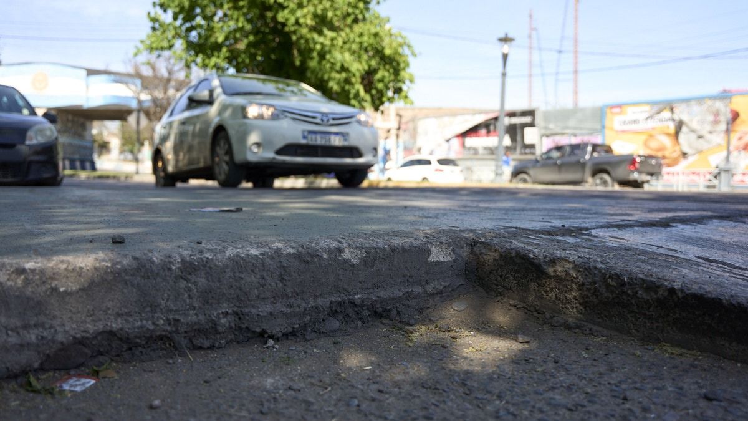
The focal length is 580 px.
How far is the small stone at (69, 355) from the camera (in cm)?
148.3
